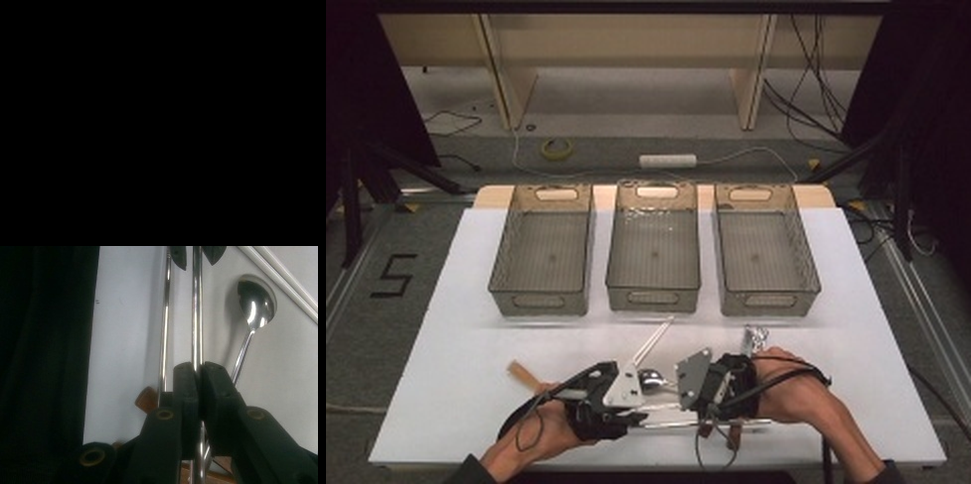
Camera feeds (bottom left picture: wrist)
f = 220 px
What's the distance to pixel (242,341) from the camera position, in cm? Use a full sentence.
Pixel (242,341) appears at a camera distance of 16.8 cm.

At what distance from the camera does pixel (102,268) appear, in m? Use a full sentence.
The range from the camera to pixel (102,268) is 0.162 m.

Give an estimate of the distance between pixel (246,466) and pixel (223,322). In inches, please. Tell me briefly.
Straight-line distance, pixel (246,466) to pixel (223,322): 5.1 in.

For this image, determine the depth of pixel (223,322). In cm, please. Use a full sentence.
Looking through the camera, pixel (223,322) is about 16.9 cm away.

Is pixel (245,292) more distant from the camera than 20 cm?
no

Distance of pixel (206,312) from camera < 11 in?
yes

